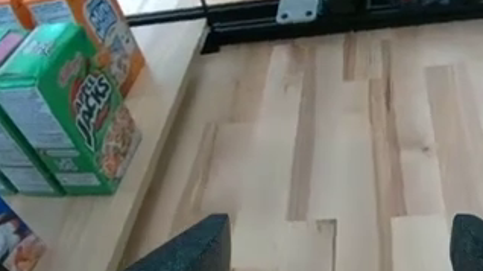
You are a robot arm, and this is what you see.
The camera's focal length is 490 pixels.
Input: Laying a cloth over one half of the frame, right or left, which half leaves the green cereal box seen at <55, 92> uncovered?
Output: right
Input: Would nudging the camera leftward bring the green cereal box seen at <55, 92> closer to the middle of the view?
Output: yes
